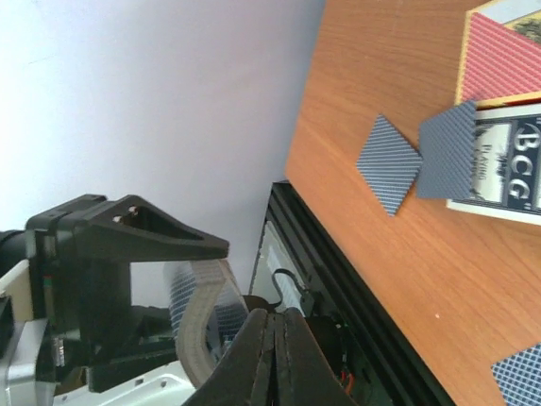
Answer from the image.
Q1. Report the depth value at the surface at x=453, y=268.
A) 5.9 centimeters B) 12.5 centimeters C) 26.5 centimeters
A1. C

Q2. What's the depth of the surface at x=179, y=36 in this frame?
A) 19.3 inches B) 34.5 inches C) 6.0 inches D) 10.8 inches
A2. A

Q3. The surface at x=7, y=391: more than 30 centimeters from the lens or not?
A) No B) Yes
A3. A

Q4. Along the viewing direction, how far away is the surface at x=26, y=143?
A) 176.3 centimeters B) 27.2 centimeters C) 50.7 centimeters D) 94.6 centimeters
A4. C

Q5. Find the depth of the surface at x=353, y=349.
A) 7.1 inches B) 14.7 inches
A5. B

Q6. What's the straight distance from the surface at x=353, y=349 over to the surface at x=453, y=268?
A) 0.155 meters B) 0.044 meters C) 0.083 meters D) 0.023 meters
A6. A

